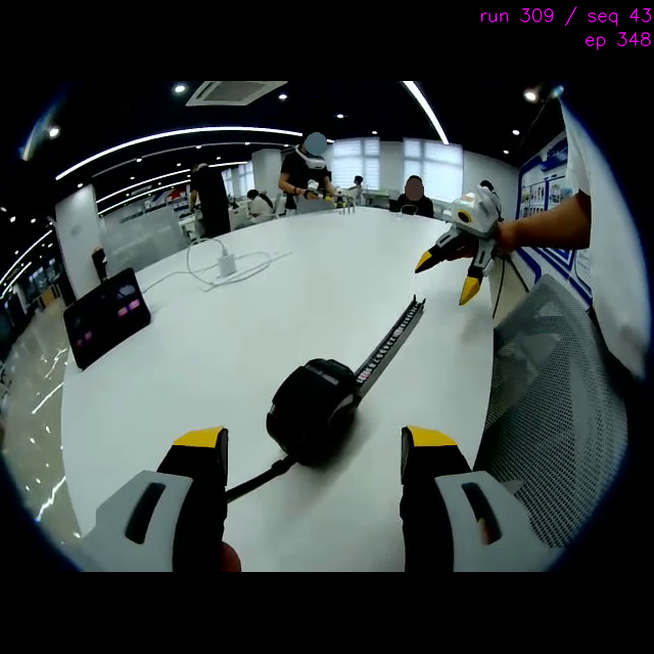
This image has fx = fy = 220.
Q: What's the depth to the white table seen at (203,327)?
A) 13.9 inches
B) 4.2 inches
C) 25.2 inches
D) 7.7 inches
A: A) 13.9 inches
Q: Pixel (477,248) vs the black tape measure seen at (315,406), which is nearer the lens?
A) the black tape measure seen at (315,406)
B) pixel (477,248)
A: A) the black tape measure seen at (315,406)
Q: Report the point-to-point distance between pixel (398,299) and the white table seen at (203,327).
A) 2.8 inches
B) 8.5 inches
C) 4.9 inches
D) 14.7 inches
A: D) 14.7 inches
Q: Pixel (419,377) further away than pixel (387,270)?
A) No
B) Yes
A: A) No
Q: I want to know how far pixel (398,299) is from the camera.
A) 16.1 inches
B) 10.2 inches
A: A) 16.1 inches
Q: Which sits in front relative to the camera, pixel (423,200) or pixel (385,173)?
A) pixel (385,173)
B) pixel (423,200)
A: B) pixel (423,200)
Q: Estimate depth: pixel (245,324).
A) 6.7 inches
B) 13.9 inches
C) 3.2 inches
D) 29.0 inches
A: B) 13.9 inches
